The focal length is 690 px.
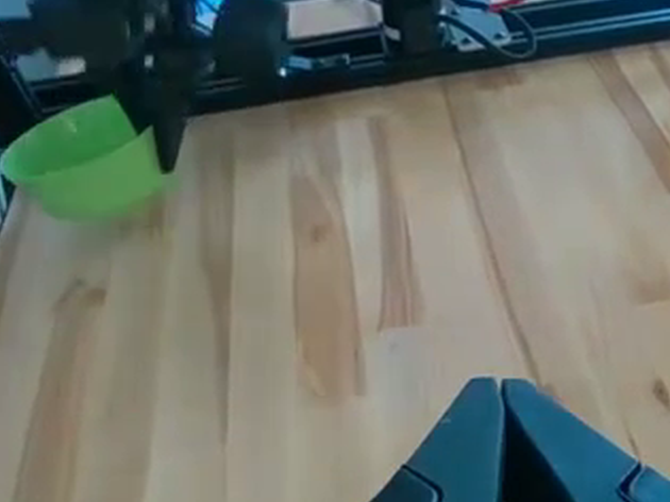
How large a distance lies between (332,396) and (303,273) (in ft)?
0.357

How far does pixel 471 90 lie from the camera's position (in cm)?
62.6

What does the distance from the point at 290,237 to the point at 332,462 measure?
19.2 centimetres

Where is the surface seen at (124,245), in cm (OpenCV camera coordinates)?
(-15.6, -0.3, 56.0)

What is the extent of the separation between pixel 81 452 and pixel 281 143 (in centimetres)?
29.9

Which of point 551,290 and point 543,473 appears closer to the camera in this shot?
point 543,473

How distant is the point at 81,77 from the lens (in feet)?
2.327

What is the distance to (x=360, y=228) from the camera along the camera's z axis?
525 mm

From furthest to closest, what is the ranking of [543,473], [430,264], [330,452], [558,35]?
[558,35], [430,264], [330,452], [543,473]

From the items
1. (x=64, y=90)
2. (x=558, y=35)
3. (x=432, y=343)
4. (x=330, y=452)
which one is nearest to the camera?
(x=330, y=452)

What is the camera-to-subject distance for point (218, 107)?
668 millimetres

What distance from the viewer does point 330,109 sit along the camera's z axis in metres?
0.641

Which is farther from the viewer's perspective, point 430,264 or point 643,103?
point 643,103

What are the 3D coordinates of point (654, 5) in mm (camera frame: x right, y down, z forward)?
(311, -241, 650)

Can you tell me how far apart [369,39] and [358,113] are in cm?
9.2

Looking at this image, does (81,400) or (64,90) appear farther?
(64,90)

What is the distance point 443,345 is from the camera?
43.5 centimetres

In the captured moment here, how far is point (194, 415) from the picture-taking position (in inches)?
17.17

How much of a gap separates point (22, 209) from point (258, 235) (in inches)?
8.30

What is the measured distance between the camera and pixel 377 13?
72.7 cm

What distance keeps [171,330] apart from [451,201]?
0.222m

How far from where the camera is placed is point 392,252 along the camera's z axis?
501mm

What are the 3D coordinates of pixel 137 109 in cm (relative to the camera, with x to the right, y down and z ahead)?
(-13.1, -9.5, 50.6)
